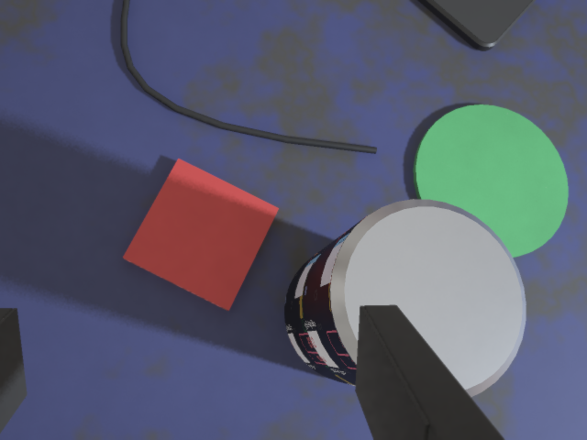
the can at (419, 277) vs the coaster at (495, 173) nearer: the can
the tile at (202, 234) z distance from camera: 28.7 cm
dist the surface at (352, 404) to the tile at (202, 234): 12.2 cm
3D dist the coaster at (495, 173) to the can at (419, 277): 16.4 cm
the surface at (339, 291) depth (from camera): 18.7 cm
